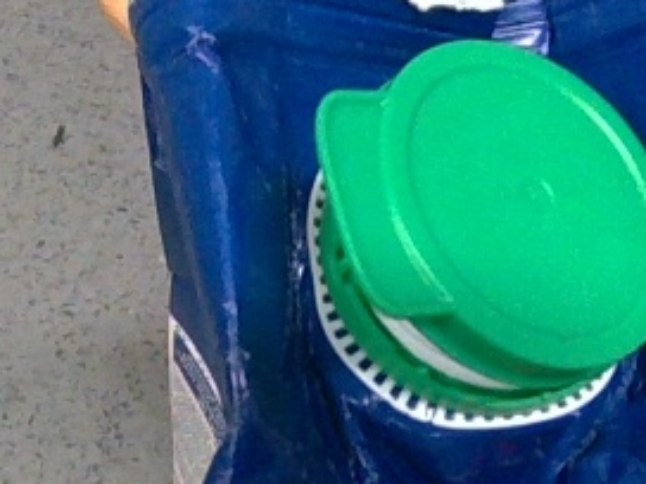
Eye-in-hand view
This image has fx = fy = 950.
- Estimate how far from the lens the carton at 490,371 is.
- 74mm
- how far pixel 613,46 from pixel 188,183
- 42mm
